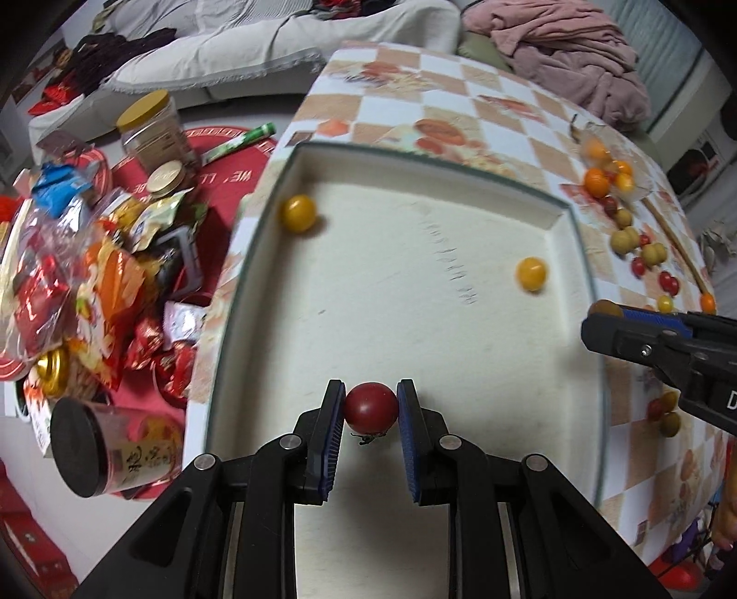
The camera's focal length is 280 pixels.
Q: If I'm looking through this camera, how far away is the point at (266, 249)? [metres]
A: 0.14 metres.
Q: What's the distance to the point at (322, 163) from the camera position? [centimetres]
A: 18 centimetres.
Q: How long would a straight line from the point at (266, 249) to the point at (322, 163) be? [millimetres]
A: 82 millimetres.
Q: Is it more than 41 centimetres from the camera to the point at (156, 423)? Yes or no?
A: No.
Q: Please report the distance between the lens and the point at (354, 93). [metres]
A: 0.25 metres.
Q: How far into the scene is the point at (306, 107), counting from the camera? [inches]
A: 9 inches.
